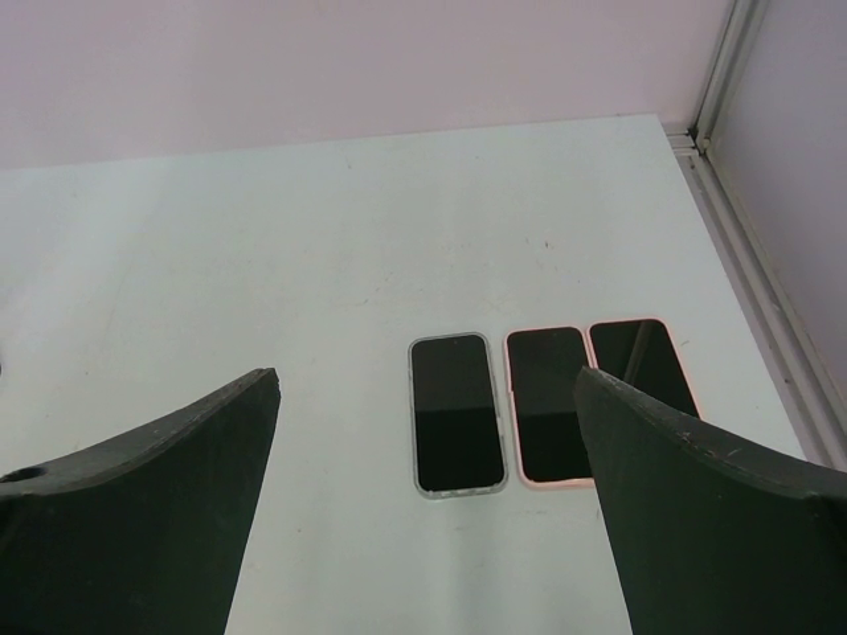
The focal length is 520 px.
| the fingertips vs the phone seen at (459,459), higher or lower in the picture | higher |
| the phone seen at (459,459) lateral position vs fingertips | 1.0 inches right |
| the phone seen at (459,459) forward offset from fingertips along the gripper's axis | 3.9 inches |
